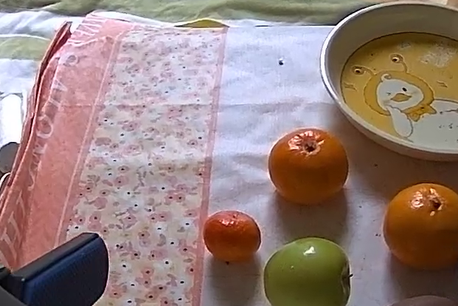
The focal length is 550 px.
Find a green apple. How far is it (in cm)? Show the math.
Position in the image: (307, 274)
Opposite edges: (263, 280), (349, 280)
Size in pixels = 349 − 263 = 86 px
Real size ≈ 5.3 cm
Depth = focal length × real size ÷ size in pixels = 550 × 5.3 ÷ 86 = 33.9 cm
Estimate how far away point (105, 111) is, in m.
0.483
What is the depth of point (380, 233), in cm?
39.3
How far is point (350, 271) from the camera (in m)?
0.372
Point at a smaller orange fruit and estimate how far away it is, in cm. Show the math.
Position in the image: (229, 233)
Opposite edges: (202, 236), (260, 236)
Size in pixels = 260 − 202 = 58 px
Real size ≈ 3.9 cm
Depth = focal length × real size ÷ size in pixels = 550 × 3.9 ÷ 58 = 37.0 cm
